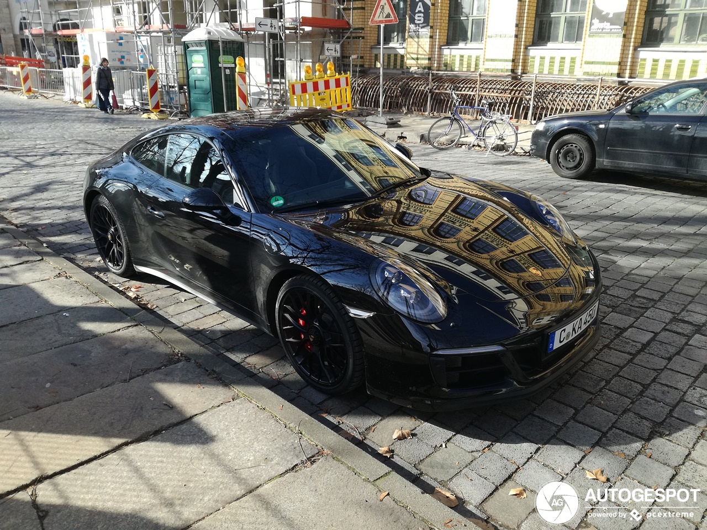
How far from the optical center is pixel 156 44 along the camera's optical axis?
75.3 ft

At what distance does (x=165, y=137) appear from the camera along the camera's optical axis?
4.58 meters

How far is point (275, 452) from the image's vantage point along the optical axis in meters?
2.87

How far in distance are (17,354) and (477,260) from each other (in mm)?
3113

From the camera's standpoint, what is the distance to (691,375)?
3.54 meters

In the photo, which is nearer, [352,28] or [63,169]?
[63,169]

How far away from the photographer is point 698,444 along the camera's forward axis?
9.65 feet

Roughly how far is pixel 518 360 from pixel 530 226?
46.6 inches

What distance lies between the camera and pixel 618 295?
471 cm

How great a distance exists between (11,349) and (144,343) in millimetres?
898

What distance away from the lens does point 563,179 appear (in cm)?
902

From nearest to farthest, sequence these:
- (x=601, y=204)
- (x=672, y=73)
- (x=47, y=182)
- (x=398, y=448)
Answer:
(x=398, y=448) < (x=601, y=204) < (x=47, y=182) < (x=672, y=73)

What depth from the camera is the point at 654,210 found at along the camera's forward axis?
722cm

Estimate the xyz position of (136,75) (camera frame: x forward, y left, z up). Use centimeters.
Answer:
(2023, 770, 670)

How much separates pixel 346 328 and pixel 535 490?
1209 mm

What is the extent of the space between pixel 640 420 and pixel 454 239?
1425mm

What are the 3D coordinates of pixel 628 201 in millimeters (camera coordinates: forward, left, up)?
(7625, -3669, 844)

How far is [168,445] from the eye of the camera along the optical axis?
9.63 feet

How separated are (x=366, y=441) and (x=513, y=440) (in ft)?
2.55

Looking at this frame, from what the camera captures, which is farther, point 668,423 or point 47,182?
point 47,182

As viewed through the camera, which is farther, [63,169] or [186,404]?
[63,169]

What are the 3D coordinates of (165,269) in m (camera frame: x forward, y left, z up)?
(4.50, 1.48, -0.03)

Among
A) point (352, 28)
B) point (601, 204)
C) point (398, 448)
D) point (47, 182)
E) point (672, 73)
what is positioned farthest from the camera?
point (352, 28)
